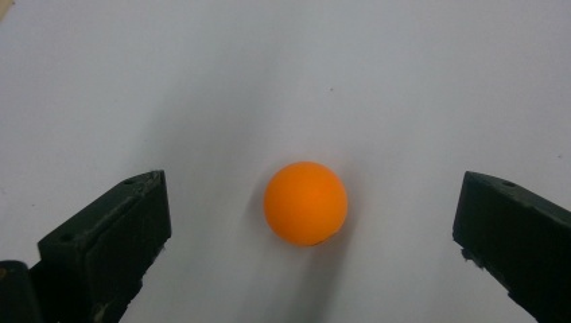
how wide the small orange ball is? Roughly 4.2cm.
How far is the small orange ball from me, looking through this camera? Roughly 13.5cm.
